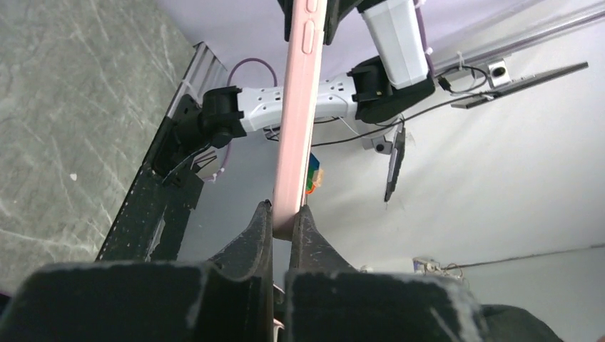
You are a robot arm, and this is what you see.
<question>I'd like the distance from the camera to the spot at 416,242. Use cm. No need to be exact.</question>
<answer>200</answer>
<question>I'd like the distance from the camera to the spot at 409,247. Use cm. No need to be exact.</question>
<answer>207</answer>
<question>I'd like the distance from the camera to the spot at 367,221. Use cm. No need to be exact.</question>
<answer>178</answer>
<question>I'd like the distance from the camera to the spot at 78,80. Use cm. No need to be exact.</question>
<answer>43</answer>
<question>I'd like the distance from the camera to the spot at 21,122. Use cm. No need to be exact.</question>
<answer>36</answer>
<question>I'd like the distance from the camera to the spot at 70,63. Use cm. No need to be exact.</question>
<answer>43</answer>
